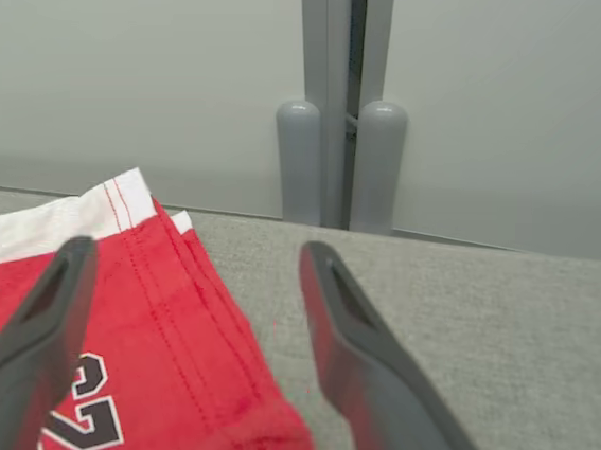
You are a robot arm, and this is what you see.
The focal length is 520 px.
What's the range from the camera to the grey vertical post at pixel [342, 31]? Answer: approximately 41 cm
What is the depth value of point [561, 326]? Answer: approximately 20 cm
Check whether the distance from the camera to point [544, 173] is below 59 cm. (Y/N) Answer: Y
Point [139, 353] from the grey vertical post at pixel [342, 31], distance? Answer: approximately 31 cm
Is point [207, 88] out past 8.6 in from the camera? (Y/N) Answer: Y
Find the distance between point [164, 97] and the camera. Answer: approximately 48 cm
